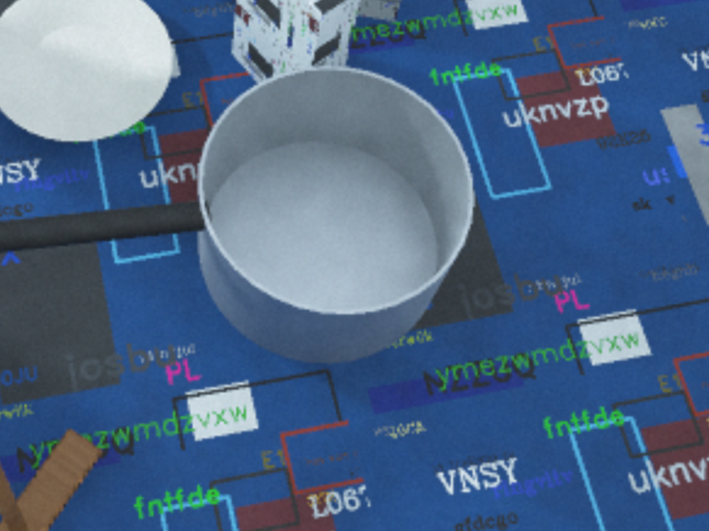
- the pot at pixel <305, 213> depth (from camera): 107.1 centimeters
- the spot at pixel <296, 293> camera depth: 104.3 centimeters
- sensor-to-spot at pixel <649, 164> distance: 113.3 centimeters
